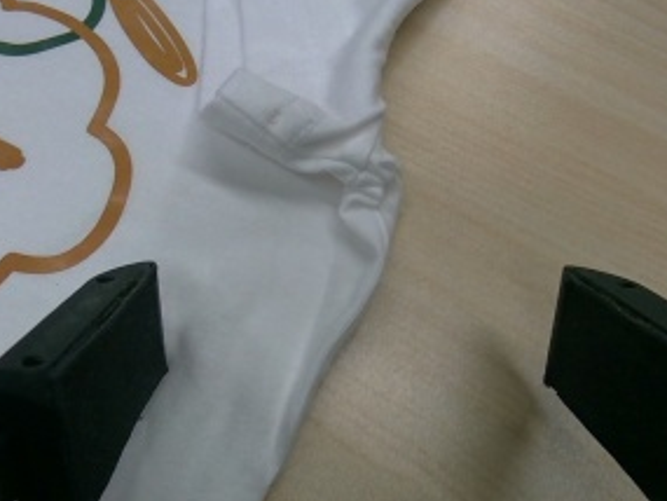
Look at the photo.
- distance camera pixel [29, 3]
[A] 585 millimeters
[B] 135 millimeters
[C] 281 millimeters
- [B] 135 millimeters
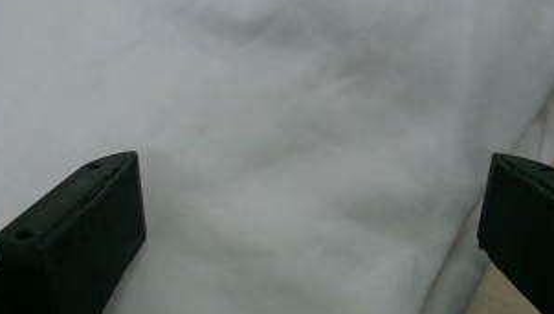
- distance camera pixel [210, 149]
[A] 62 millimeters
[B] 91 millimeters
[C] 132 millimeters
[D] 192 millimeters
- [C] 132 millimeters
